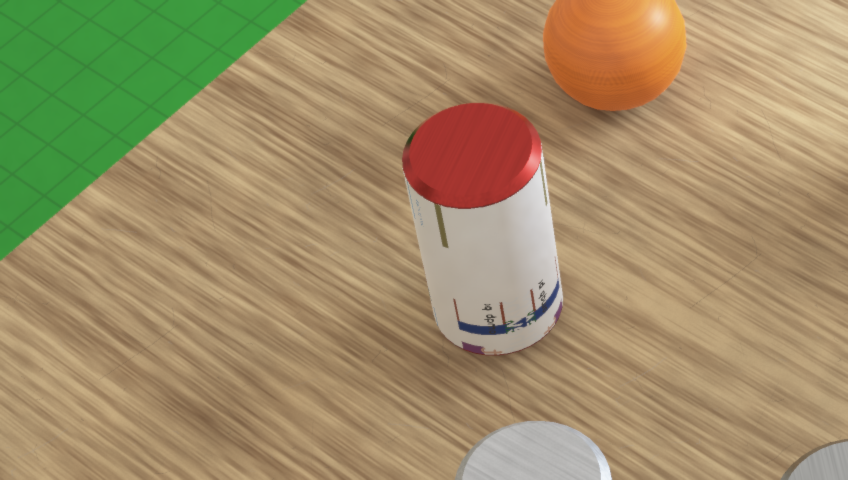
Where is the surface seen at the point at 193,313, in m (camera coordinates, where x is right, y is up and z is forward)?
(-0.120, -0.038, 1.191)

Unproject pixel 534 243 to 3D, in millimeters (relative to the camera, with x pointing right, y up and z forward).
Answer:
(53, -2, 1093)

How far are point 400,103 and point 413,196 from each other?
0.20m

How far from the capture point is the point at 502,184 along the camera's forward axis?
1057 mm

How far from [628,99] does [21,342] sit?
0.34m

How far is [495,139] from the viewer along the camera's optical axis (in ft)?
3.53

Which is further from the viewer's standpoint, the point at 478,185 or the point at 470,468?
the point at 478,185

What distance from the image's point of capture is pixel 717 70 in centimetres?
125.2

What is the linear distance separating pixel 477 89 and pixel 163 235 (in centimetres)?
19.1

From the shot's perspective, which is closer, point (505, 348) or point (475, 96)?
point (505, 348)

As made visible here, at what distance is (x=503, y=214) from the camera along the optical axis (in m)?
1.06

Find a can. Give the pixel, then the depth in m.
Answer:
(484, 227), 1.067 m

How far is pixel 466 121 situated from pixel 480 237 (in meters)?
0.06

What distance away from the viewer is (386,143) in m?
1.25

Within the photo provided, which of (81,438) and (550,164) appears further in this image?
(550,164)

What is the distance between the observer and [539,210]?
108.4 cm

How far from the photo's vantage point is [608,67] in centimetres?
119.4

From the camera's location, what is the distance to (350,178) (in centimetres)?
123.7
